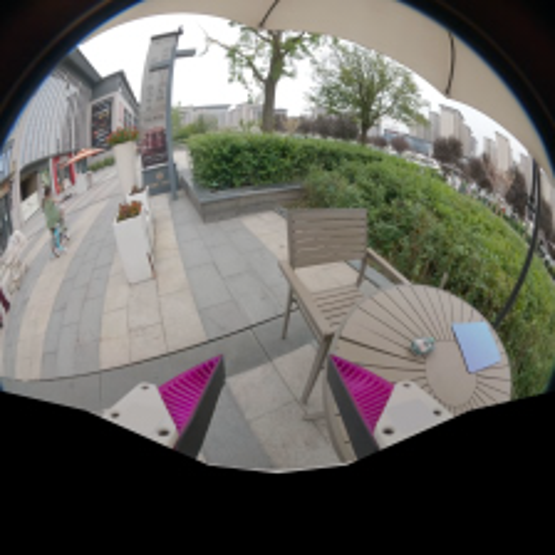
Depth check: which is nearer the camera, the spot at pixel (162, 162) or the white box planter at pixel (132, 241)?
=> The white box planter at pixel (132, 241)
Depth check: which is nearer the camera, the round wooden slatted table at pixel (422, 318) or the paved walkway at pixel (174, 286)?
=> The round wooden slatted table
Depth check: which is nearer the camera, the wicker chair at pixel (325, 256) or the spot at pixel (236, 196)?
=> The wicker chair at pixel (325, 256)
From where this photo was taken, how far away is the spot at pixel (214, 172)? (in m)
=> About 2.758 meters
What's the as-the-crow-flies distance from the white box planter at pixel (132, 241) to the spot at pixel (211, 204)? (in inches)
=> About 55.4 inches
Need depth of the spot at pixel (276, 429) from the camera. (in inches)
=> About 39.1 inches
